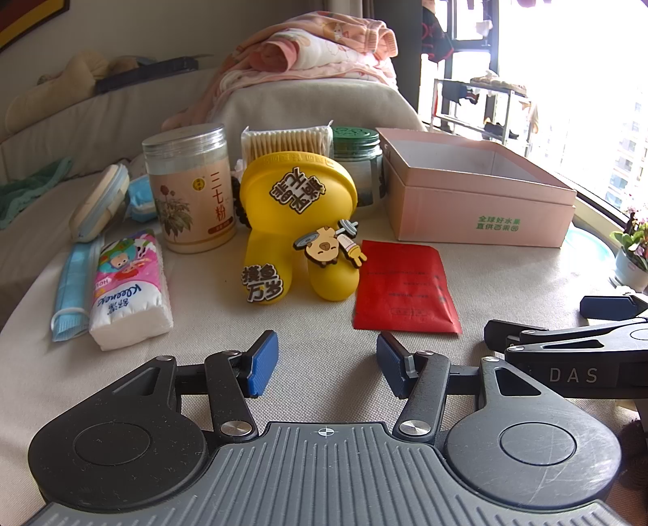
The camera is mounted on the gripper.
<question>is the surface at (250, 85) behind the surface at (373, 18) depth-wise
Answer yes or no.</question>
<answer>no</answer>
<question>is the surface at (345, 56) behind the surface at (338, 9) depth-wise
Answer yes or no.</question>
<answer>no</answer>
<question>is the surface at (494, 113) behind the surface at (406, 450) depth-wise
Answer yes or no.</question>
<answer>yes</answer>
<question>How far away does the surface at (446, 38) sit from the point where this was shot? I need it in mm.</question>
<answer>In camera coordinates, the surface at (446, 38) has a depth of 1153 mm.</answer>
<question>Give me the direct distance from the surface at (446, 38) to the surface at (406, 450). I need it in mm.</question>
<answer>The actual distance between the surface at (446, 38) and the surface at (406, 450) is close to 1759 mm.</answer>
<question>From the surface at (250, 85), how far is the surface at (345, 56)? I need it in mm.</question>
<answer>The 3D distance between the surface at (250, 85) and the surface at (345, 56) comes to 163 mm.</answer>
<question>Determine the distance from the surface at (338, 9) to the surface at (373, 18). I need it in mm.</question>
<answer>The distance from the surface at (338, 9) to the surface at (373, 18) is 120 mm.</answer>
